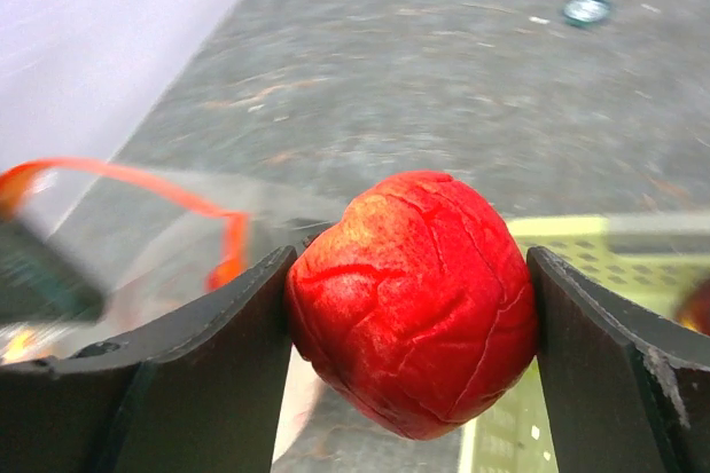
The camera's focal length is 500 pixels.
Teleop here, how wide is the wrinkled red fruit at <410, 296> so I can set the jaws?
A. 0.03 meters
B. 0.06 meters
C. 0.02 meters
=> B. 0.06 meters
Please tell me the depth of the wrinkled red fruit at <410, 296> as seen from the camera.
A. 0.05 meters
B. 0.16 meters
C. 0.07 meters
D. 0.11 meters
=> D. 0.11 meters
